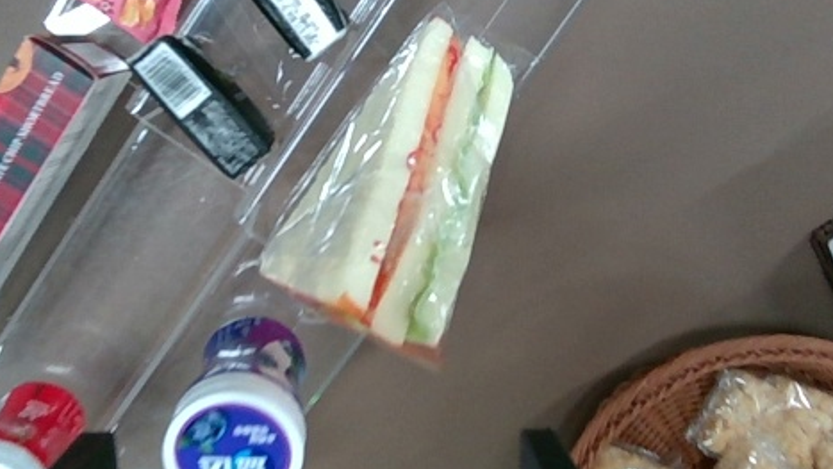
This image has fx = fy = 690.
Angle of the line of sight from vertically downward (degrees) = 17°
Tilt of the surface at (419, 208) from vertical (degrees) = 44°
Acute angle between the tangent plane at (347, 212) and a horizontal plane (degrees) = 80°
